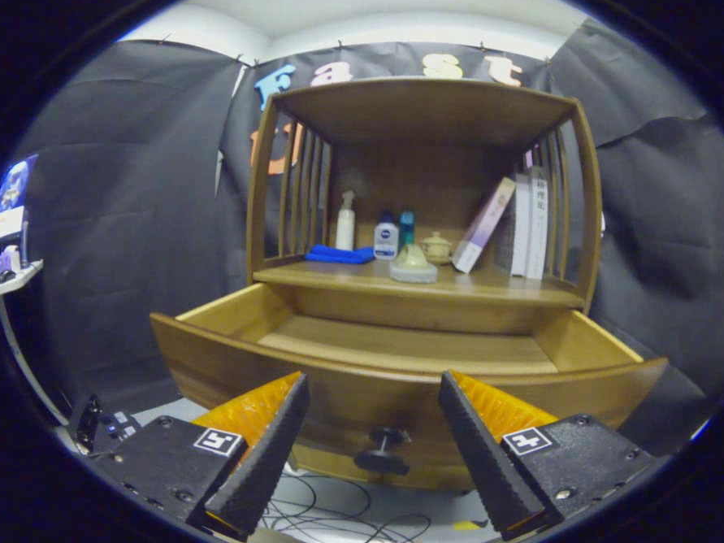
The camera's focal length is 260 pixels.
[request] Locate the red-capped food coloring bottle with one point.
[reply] The camera can't see the red-capped food coloring bottle from here.
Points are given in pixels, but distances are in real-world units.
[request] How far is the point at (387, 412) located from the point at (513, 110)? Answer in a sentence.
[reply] The distance of the point at (387, 412) from the point at (513, 110) is about 0.558 metres.
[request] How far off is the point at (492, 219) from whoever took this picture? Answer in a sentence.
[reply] Seen from the camera, the point at (492, 219) lies at a depth of 0.466 metres.
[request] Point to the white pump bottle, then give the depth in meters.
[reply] (346, 220), 0.666 metres
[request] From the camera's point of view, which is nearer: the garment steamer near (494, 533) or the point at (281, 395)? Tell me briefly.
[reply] I can't find the garment steamer in this picture.
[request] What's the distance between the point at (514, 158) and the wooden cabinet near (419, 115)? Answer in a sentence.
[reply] distance from the point at (514, 158) to the wooden cabinet near (419, 115) is roughly 0.320 metres
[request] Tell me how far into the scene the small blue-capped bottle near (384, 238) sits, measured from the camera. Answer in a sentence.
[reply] Judging by eye, the small blue-capped bottle near (384, 238) is 0.656 metres from the camera.
